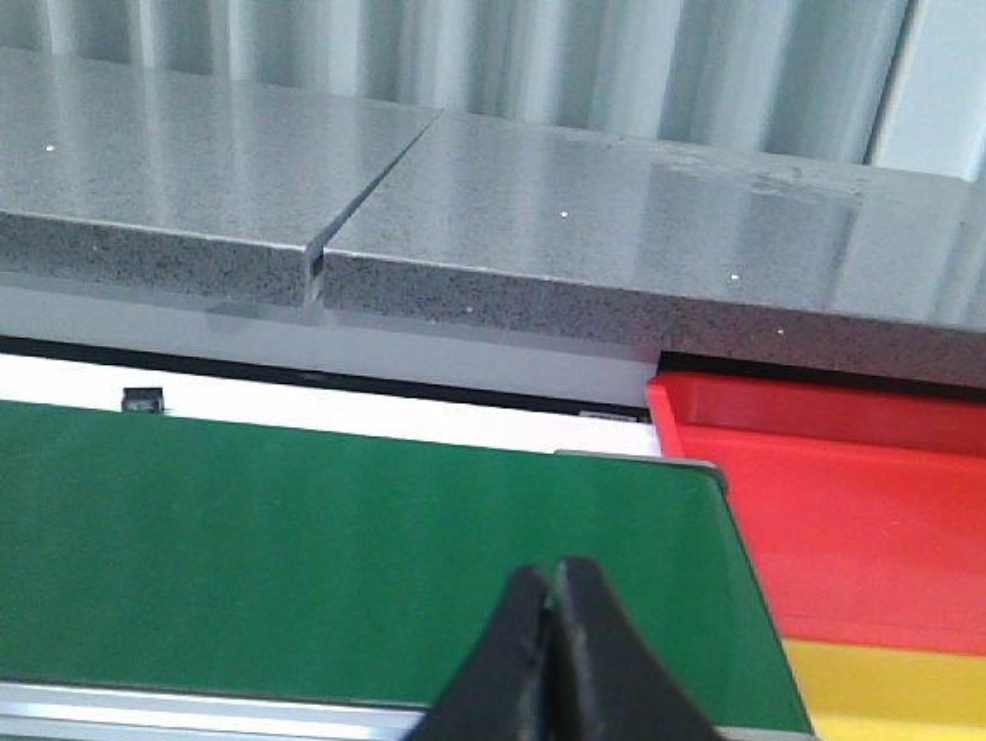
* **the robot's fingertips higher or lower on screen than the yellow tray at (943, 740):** higher
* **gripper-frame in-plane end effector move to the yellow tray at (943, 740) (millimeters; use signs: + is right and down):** 154, 179
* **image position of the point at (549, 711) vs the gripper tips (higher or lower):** lower
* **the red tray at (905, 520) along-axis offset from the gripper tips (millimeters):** 343
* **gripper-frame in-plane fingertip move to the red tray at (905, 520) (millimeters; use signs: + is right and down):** 201, 171
